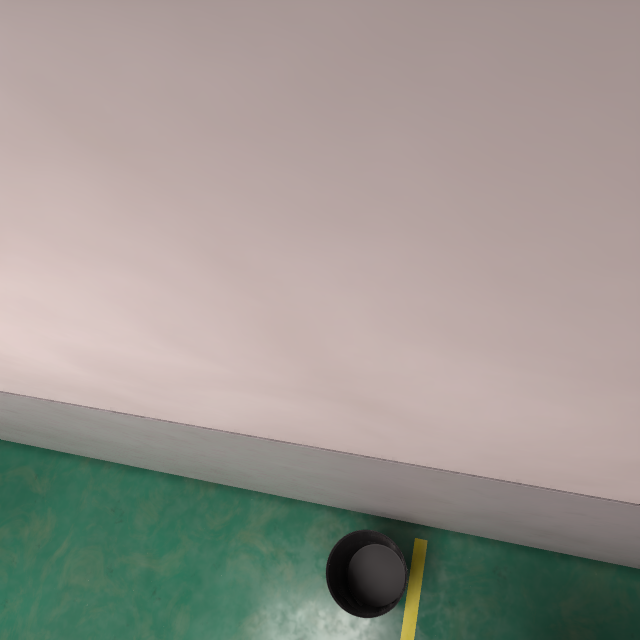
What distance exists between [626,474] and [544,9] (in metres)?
0.740

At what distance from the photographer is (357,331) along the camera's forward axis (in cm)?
52.2

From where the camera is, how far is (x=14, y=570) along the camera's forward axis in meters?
2.257

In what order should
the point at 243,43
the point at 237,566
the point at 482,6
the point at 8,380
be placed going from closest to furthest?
1. the point at 482,6
2. the point at 243,43
3. the point at 8,380
4. the point at 237,566

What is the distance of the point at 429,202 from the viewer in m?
0.324

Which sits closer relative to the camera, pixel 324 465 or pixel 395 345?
pixel 395 345

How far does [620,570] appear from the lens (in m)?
1.876

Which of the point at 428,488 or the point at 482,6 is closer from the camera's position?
the point at 482,6

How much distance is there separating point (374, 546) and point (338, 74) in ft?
6.545

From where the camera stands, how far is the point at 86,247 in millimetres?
478

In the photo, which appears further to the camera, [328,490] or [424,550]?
[424,550]

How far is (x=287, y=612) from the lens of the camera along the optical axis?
6.609 feet

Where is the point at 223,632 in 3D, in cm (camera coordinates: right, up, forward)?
(-32.4, -105.0, 202.8)

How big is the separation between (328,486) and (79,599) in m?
1.198

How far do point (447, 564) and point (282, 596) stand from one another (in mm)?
563

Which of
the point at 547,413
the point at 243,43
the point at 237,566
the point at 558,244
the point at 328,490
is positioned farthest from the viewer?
the point at 237,566

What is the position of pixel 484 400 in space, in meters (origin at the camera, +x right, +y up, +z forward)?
(0.171, -0.084, 0.628)

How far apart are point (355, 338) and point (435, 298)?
0.124m

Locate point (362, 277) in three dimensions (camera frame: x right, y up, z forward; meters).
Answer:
(0.030, 0.030, 0.424)

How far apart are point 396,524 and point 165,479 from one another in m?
0.880

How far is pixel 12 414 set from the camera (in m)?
1.593

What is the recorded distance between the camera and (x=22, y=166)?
38.1cm

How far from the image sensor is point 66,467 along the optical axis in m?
2.385
